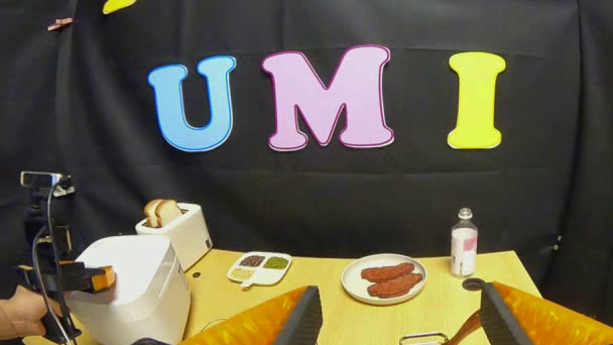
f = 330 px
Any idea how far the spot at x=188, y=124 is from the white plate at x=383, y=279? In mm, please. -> 761 mm
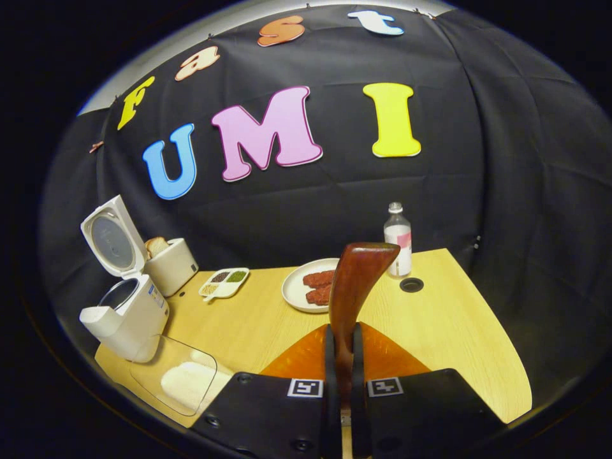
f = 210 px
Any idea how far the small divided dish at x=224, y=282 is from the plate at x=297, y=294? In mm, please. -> 273 mm
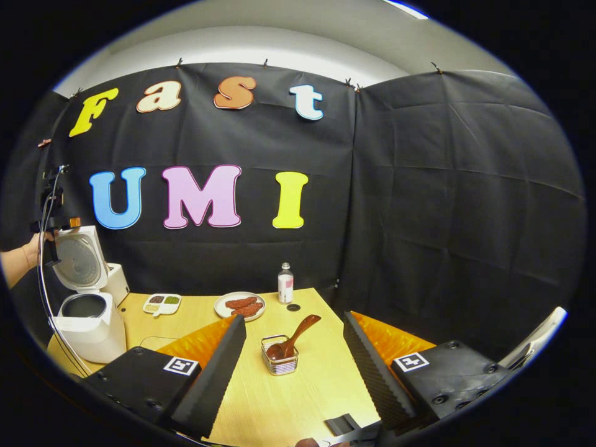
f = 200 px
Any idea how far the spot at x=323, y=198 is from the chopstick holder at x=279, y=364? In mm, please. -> 868 mm
